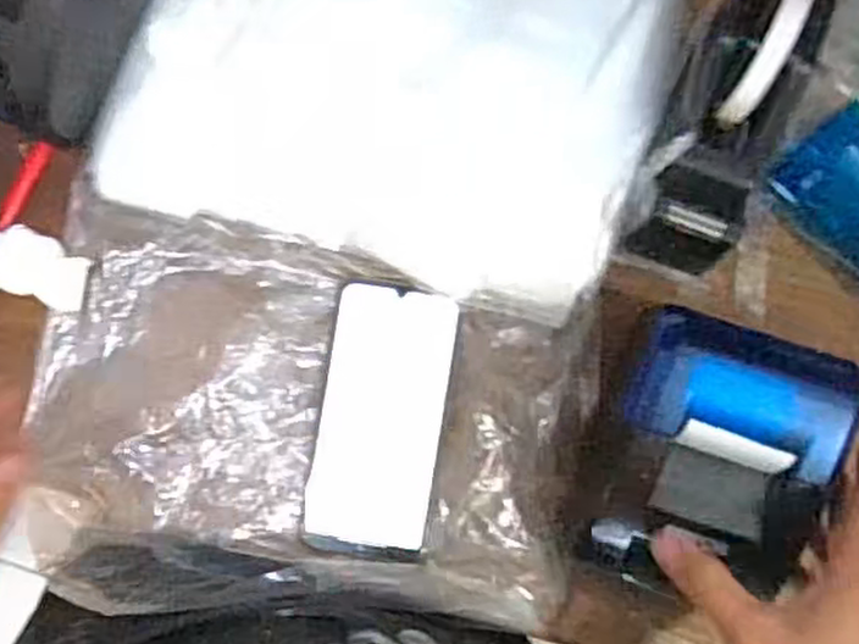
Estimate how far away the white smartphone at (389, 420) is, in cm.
55.1
